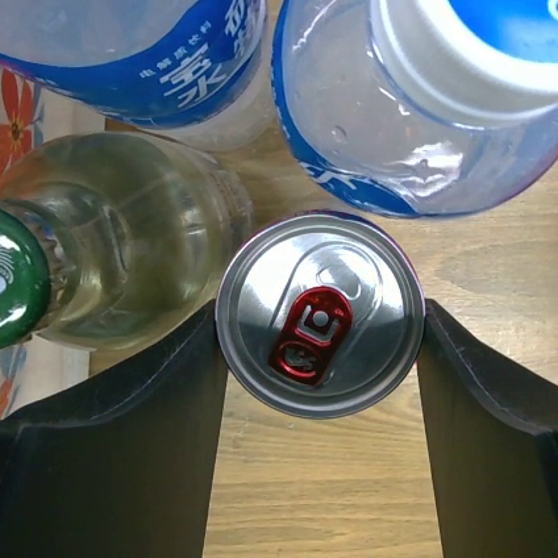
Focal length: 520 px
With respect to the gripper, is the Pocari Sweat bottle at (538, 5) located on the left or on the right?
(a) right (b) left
(a)
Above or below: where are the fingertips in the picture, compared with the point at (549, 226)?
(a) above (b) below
(b)
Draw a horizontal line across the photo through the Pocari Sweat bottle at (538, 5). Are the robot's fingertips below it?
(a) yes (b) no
(a)
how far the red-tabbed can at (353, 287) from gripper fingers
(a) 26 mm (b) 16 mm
(a)
